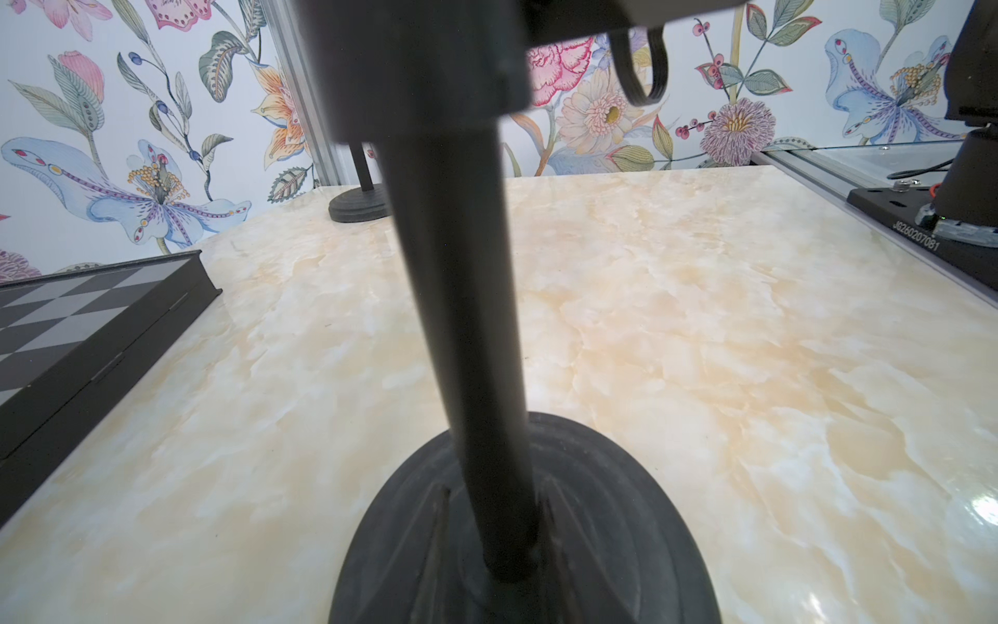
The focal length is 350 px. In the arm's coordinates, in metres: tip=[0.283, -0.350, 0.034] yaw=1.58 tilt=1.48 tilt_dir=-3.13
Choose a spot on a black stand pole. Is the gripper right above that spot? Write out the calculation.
Black stand pole: at (362, 204)
Where the gripper would land: (507, 578)
Error right in the image ≈ -0.172 m
Error up in the image ≈ 0.394 m
Image right, in the arm's axes = (cos(yaw), sin(yaw)) = (cos(1.58), sin(1.58)) = (-0.009, 1.000)
Image up, in the arm's axes = (-sin(yaw), cos(yaw)) = (-1.000, -0.009)
Move = error right × image right + error up × image up = -0.172 × (-0.009, 1.000) + 0.394 × (-1.000, -0.009) = (-0.392, -0.176) m
Target = tip + move = (0.283, -0.350) + (-0.392, -0.176) = (-0.109, -0.526) m
Length of the move = √((-0.392)² + (-0.176)²) = 0.430 m
Lined up (within 0.02 m)? 0.430 ≥ 0.02, so no
